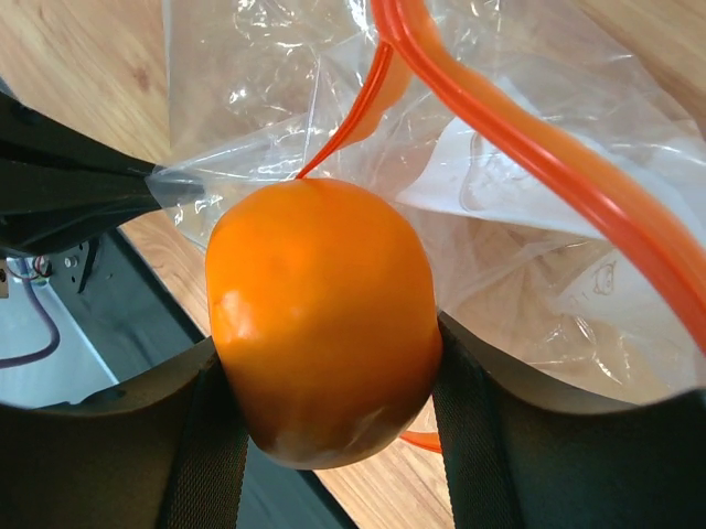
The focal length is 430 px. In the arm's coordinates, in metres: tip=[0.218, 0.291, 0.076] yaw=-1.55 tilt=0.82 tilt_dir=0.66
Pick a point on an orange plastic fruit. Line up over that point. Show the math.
Orange plastic fruit: pixel (327, 338)
Going straight down, the gripper lands at: (419, 279)
Error right in the picture ~ 0.028 m, after correcting for the viewing angle (in raw pixels, the point is left of the landing spot)
Error up in the picture ~ 0.017 m, after correcting for the viewing angle (in raw pixels, the point is below the landing spot)
Picture right, in the arm's axes = (cos(yaw), sin(yaw)) = (cos(-1.55), sin(-1.55)) = (0.021, -1.000)
Picture up, in the arm's axes = (-sin(yaw), cos(yaw)) = (1.000, 0.021)
Move = error right * picture right + error up * picture up = 0.028 * (0.021, -1.000) + 0.017 * (1.000, 0.021) = (0.018, -0.028) m
New position = tip + move = (0.218, 0.291) + (0.018, -0.028) = (0.236, 0.263) m
Length of the move = sqrt(0.018**2 + (-0.028)**2) = 0.033 m
Lined up already (within 0.02 m)? 0.033 >= 0.02, so no
